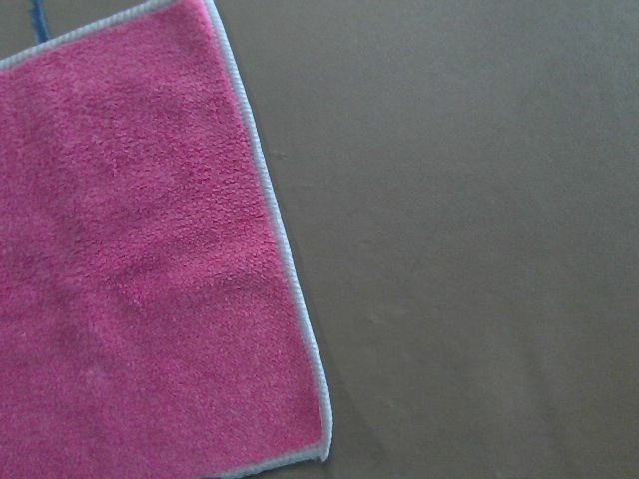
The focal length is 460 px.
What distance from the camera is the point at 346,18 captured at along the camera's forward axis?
0.226m

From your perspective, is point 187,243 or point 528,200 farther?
point 187,243

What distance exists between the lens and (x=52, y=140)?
0.808 feet

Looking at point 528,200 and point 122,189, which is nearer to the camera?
point 528,200

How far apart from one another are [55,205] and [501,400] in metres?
0.245

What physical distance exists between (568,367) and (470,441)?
56mm

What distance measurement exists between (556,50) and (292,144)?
13.0cm

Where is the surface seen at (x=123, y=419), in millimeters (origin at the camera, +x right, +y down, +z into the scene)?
(-102, 94, 238)

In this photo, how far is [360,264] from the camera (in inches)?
8.80

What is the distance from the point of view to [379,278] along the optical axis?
0.222m

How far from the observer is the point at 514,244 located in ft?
0.701

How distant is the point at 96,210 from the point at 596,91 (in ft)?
0.819

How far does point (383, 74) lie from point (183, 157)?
0.355 feet

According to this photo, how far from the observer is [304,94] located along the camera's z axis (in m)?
0.229

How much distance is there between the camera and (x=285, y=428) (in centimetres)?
22.6

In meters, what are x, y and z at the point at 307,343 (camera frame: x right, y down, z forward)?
(-0.007, 0.052, 0.226)

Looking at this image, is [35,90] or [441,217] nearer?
[441,217]

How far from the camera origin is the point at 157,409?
235mm

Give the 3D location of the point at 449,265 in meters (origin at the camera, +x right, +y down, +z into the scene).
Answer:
(0.061, 0.013, 0.218)

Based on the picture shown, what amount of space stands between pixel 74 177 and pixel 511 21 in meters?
0.231

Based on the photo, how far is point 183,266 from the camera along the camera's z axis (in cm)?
23.4
